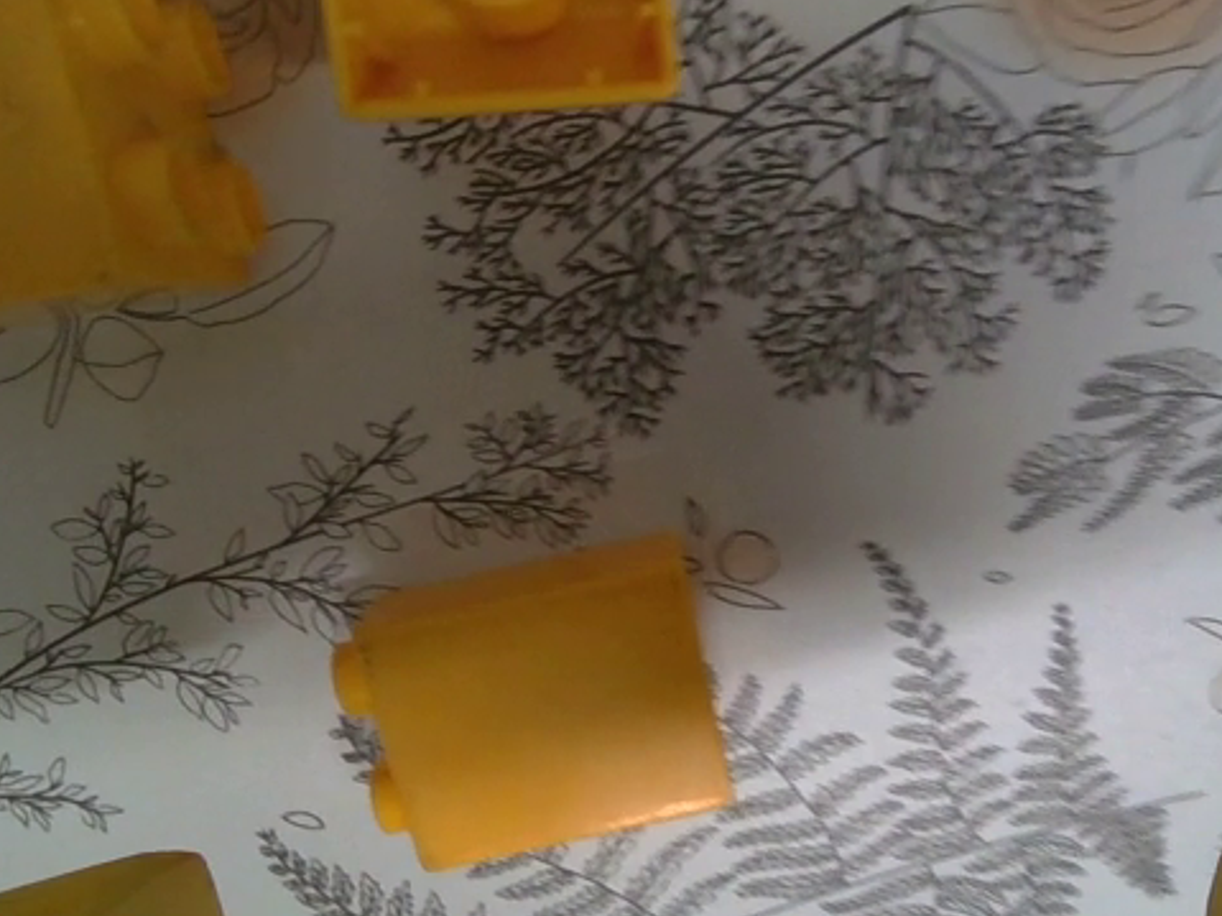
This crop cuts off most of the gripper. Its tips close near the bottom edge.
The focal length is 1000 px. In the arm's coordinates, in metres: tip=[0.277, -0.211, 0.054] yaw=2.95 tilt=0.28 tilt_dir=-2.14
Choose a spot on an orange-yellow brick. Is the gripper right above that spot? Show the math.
Orange-yellow brick: at (539, 697)
Spot straight below the gripper: (691, 781)
Error right in the image ≈ -0.016 m
Error up in the image ≈ 0.011 m
Image right, in the arm's axes = (cos(yaw), sin(yaw)) = (cos(2.95), sin(2.95)) = (-0.982, 0.190)
Image up, in the arm's axes = (-sin(yaw), cos(yaw)) = (-0.190, -0.982)
Move = error right × image right + error up × image up = -0.016 × (-0.982, 0.190) + 0.011 × (-0.190, -0.982) = (0.014, -0.014) m
New position = tip + move = (0.277, -0.211) + (0.014, -0.014) = (0.291, -0.225) m
Distance to move = √(0.014² + (-0.014)²) = 0.01980 m
Lined up (within 0.02 m)? 0.01980 < 0.02, so yes
